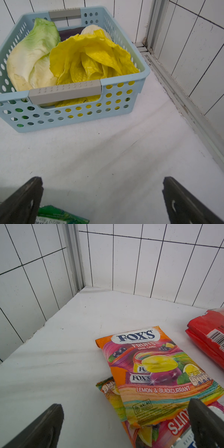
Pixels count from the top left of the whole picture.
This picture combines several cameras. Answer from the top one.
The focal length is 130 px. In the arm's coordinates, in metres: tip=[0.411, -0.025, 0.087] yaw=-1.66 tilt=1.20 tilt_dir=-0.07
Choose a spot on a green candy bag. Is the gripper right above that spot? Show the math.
Green candy bag: at (63, 215)
Spot straight below the gripper: (104, 201)
Offset right in the picture ≈ -0.043 m
Offset up in the picture ≈ -0.014 m
Picture right, in the arm's axes = (cos(yaw), sin(yaw)) = (cos(-1.66), sin(-1.66)) = (-0.089, -0.996)
Picture up, in the arm's axes = (-sin(yaw), cos(yaw)) = (0.996, -0.089)
Move = offset right × picture right + offset up × picture up = -0.043 × (-0.089, -0.996) + (-0.014) × (0.996, -0.089) = (-0.010, 0.044) m
Goal = tip + move = (0.411, -0.025) + (-0.010, 0.044) = (0.401, 0.019) m
Distance to move = √((-0.010)² + 0.044²) = 0.045 m
Lined up (within 0.02 m)? 0.045 ≥ 0.02, so no
